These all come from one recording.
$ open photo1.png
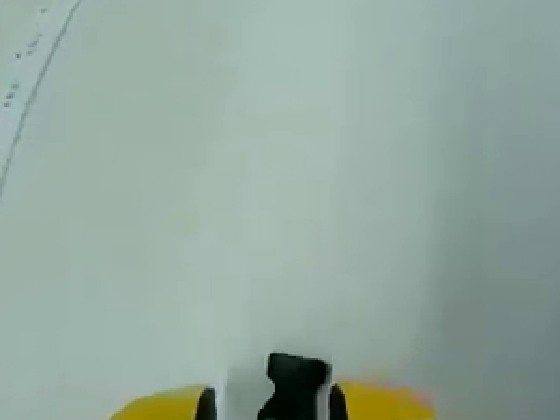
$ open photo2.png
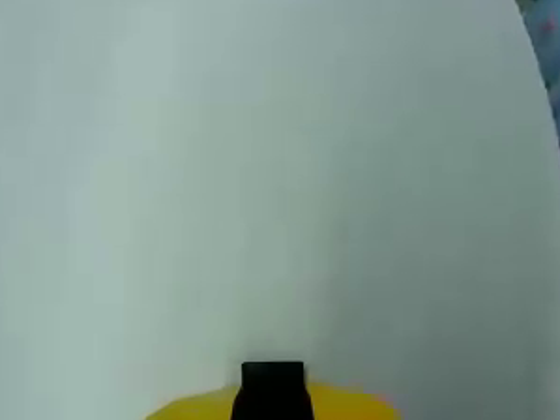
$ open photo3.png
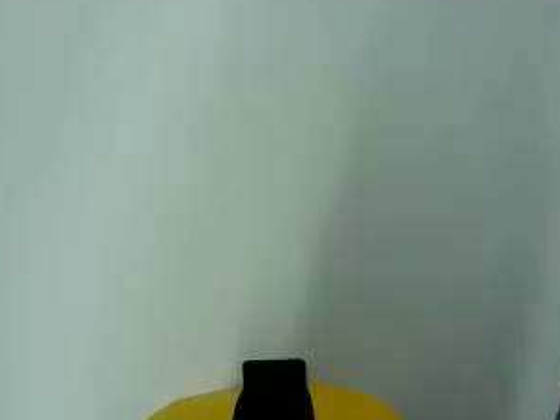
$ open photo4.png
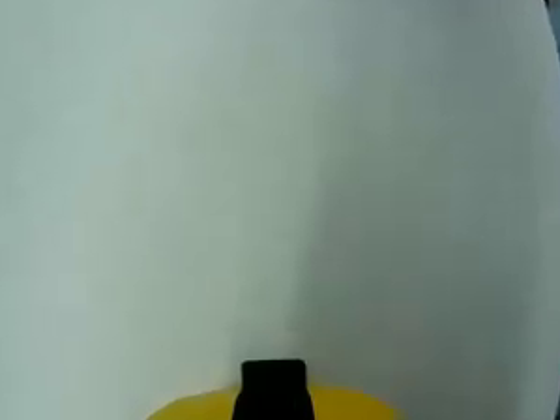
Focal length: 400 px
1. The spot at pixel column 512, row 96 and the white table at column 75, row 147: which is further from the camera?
The spot at pixel column 512, row 96.
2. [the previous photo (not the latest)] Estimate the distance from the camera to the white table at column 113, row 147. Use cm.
Close to 12.2 centimetres.
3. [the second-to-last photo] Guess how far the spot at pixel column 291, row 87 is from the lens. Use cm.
Maybe 13.3 centimetres.
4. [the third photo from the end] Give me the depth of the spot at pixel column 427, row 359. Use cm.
13.2 centimetres, roughly.
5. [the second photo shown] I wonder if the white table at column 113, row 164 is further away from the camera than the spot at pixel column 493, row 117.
no
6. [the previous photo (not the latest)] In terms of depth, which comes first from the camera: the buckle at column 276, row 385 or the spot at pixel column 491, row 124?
The nearer one is the buckle at column 276, row 385.
